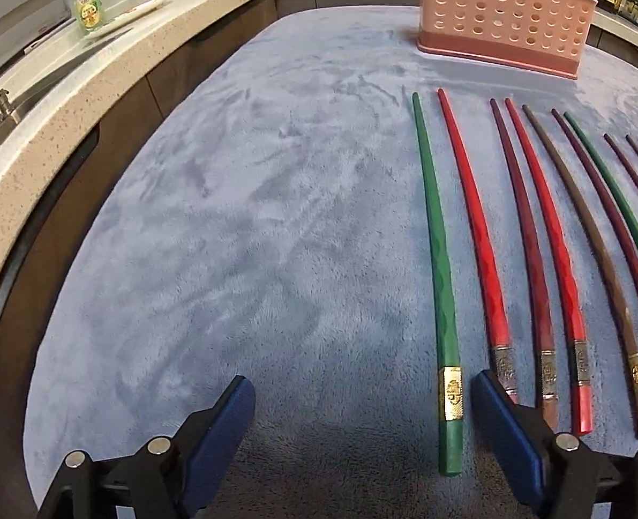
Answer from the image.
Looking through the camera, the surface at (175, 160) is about 21 cm away.
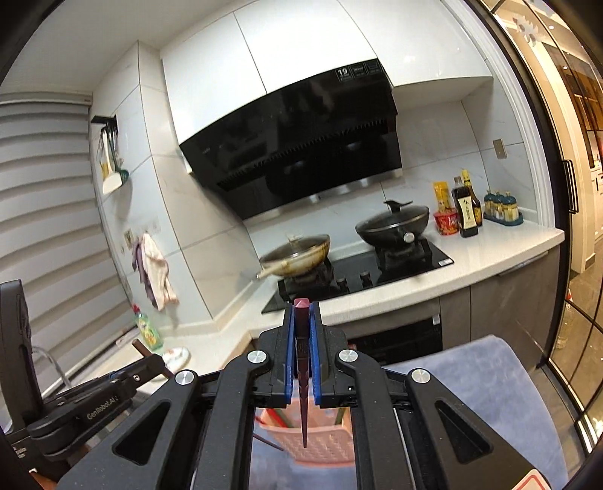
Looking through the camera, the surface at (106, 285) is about 83 cm away.
